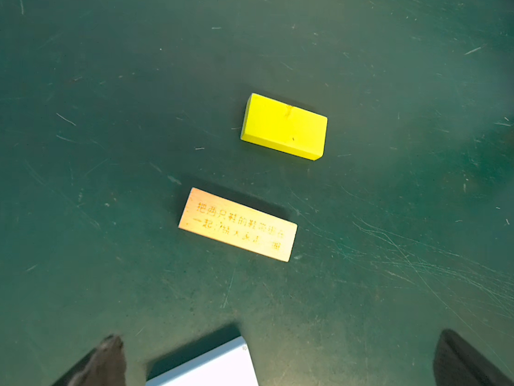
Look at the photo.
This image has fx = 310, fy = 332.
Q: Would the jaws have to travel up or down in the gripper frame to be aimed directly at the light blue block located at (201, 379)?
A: Move the gripper down.
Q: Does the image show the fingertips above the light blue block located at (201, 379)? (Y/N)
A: Y.
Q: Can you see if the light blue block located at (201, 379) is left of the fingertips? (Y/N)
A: Y
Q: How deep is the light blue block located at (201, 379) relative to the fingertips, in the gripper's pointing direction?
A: Still 38 mm.
